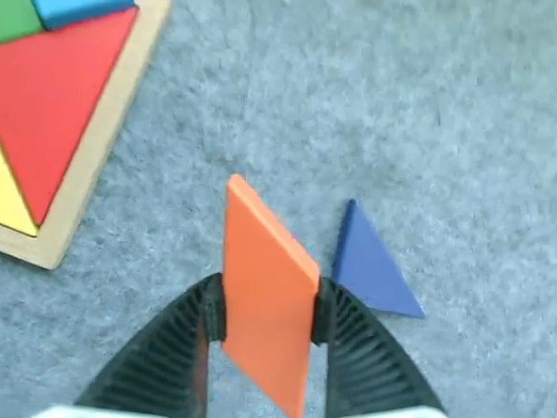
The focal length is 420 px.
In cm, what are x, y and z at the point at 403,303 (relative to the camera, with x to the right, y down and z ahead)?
(5.8, 4.4, 19.7)

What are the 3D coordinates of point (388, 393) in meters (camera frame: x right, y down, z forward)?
(0.021, 0.036, 0.082)

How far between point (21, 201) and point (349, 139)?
0.459 feet

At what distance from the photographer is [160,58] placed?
184 millimetres

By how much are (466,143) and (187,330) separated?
0.172 metres

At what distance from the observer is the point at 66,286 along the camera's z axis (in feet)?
0.589

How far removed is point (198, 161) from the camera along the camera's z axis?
188mm

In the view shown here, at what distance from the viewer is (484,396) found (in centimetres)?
21.5

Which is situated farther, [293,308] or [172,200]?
[172,200]

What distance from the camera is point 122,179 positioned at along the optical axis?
182 millimetres

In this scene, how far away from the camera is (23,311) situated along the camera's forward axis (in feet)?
0.581

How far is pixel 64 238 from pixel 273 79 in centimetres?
11.1

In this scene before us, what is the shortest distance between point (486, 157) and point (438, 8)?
7.7 centimetres

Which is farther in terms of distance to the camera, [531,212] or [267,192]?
[531,212]

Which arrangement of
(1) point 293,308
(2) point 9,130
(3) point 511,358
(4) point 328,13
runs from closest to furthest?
(1) point 293,308
(2) point 9,130
(4) point 328,13
(3) point 511,358

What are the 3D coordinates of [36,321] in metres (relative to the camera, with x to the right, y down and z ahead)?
(-0.100, 0.046, 0.178)

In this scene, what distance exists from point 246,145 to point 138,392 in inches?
5.02

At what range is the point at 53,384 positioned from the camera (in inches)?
7.06

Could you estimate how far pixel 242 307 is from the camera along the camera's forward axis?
125 mm

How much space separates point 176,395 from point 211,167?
0.121 metres

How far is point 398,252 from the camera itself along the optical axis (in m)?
0.205

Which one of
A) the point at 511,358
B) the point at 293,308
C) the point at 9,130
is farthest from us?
the point at 511,358

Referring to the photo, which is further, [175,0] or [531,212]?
[531,212]
